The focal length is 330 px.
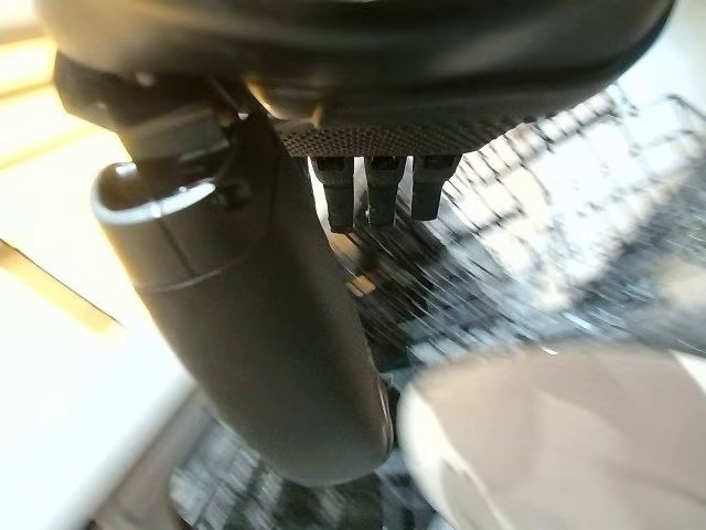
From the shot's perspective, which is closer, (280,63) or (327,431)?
(280,63)

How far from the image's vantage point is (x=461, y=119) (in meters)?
0.062

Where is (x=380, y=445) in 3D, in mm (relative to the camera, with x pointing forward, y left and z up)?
(84, -7, -43)

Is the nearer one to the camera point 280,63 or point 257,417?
point 280,63

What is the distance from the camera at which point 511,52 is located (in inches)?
1.85

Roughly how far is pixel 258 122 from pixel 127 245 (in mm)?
27

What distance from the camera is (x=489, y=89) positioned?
0.053m

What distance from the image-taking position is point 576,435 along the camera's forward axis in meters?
0.171

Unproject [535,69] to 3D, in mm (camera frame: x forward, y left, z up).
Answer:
(50, -27, 30)

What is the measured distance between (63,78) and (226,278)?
34 millimetres

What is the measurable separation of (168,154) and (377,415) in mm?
70

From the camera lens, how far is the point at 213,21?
0.130 feet

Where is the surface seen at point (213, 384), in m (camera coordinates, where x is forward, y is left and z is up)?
(0.064, 0.026, -0.021)

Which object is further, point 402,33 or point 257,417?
point 257,417

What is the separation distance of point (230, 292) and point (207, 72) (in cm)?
3.1

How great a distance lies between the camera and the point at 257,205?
51 millimetres

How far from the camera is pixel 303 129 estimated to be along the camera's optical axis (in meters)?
0.083

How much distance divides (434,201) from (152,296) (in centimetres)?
13.9

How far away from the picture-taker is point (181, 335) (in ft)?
0.193

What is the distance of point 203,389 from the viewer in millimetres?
66
